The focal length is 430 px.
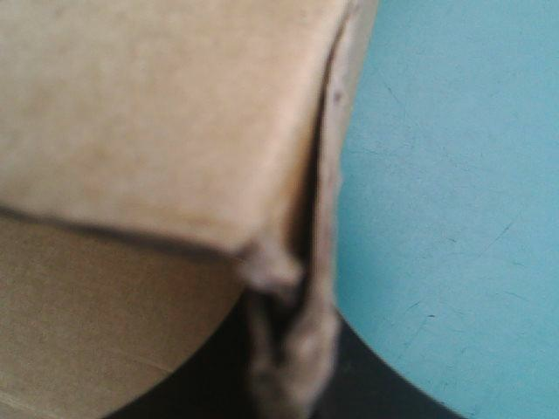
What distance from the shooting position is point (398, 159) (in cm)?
31.7

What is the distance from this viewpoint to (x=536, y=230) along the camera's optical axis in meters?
0.299

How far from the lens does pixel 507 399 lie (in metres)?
0.294

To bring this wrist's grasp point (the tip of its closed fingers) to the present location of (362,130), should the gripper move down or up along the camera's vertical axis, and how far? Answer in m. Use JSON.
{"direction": "up", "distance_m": 0.076}

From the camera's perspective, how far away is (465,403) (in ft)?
0.973

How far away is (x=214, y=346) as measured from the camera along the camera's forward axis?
0.085m

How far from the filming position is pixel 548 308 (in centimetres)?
29.4

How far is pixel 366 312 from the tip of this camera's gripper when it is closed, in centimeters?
20.7

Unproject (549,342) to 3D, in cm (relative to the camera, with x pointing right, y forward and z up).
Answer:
(18.2, 29.2, -10.3)

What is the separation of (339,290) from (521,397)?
138mm

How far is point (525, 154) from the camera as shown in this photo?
303 millimetres

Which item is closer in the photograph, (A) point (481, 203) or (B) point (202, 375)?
(B) point (202, 375)

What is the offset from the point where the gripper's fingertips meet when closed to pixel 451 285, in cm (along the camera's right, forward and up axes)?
(12.0, 18.2, -3.6)

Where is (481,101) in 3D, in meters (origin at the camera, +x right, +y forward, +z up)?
(0.145, 0.310, 0.063)

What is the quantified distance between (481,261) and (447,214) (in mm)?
39

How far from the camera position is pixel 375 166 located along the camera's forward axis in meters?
0.319

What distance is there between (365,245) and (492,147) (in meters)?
0.112

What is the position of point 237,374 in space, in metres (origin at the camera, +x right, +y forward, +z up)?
(-0.007, 0.074, -0.032)

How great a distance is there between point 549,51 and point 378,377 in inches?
12.50

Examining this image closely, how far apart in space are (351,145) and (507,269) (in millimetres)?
137

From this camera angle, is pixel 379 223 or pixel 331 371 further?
pixel 379 223

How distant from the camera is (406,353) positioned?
0.305 m

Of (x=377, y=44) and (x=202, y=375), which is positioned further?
(x=377, y=44)

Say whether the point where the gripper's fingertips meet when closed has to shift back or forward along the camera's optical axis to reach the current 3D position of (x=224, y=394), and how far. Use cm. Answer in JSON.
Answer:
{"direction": "back", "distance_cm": 5.7}
